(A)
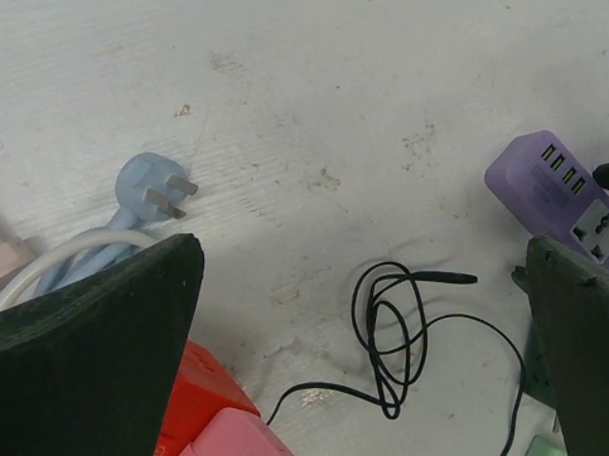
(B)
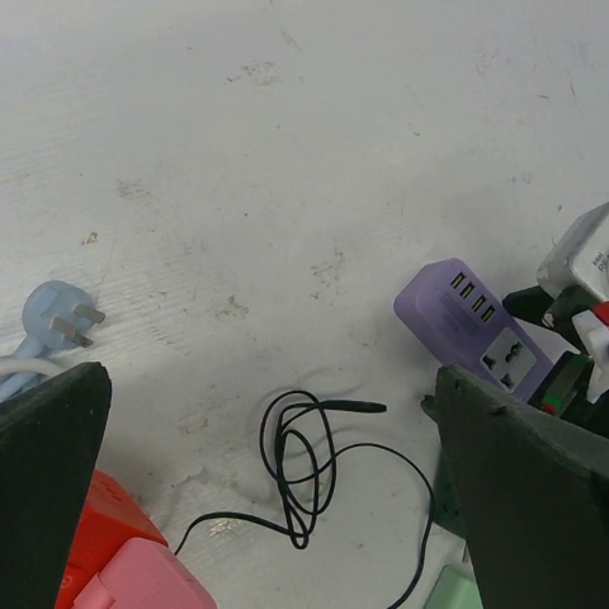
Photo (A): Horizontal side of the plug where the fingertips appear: right
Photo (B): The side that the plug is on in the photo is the left.
